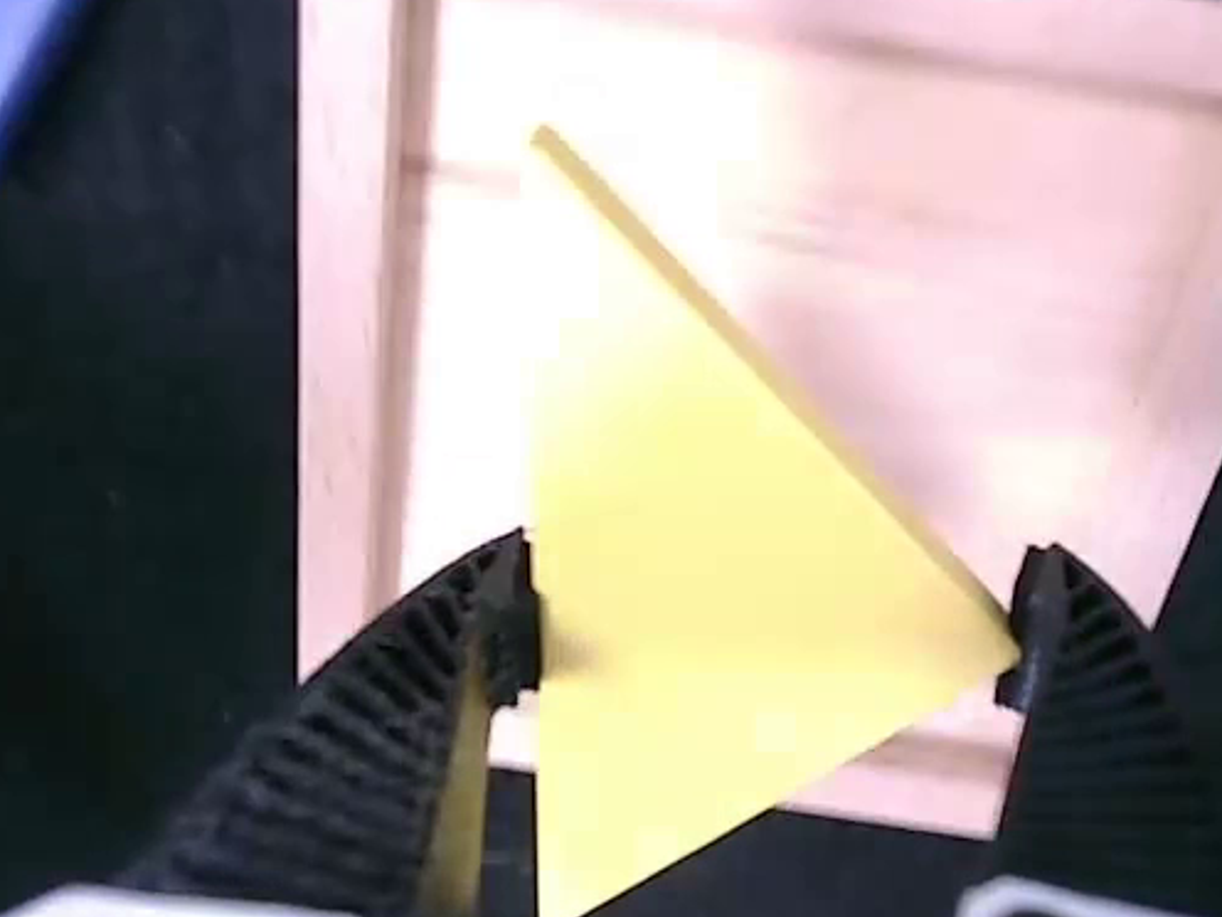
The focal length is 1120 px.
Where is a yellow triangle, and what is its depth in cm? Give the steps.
Location: (757, 619)
Endpoints: (532, 530), (919, 524)
Size in the image = sqrt((919 - 532)^2 + (530 - 524)^2) = 387 px
Physical size ≈ 3.9 cm
Depth = focal length * physical size / size in the image = 1120 * 3.9 / 387 = 11.3 cm
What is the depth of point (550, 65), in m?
0.14
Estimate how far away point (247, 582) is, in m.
0.17
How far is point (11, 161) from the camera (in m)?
0.15
